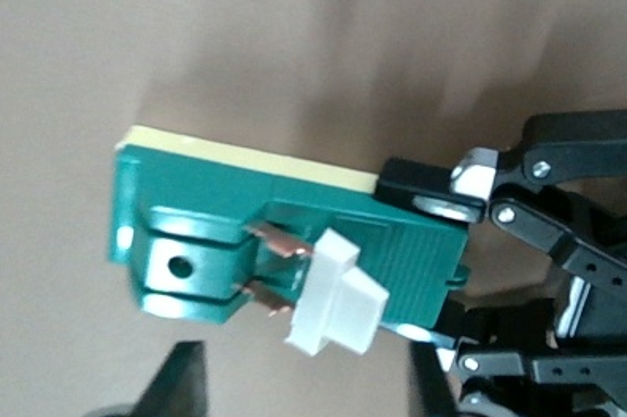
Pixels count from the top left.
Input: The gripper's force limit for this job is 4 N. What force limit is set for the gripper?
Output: The gripper's force limit is 4 N.
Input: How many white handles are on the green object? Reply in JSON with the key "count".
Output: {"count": 1}
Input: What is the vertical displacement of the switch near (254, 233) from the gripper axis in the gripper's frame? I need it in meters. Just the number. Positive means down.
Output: -0.033
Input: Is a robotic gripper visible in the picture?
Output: Yes, on the right.
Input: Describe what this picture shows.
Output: A black mechanical gripper is next to a green electrical knife switch with a white handle and copper-colored blades, against a plain brownish surface.
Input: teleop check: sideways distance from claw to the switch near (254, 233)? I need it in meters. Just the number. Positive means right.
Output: -0.017
